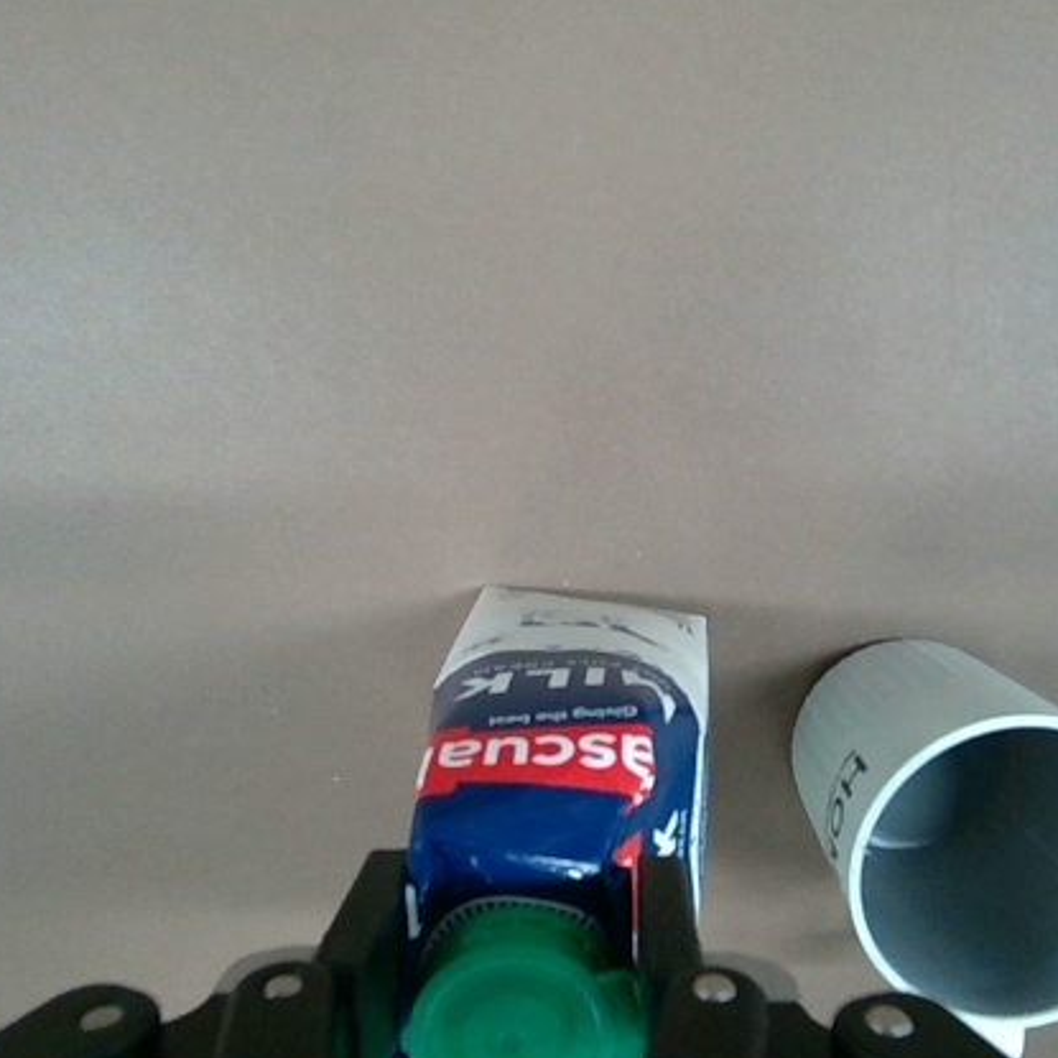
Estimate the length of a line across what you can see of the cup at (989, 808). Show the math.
True span ≈ 8.0 cm
Edges: (888, 979), (1053, 703)
Apparent span = √((1053 − 888)² + (979 − 703)²) = 322 px
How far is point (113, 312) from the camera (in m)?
0.32
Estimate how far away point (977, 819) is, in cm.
32.9
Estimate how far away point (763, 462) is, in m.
0.32
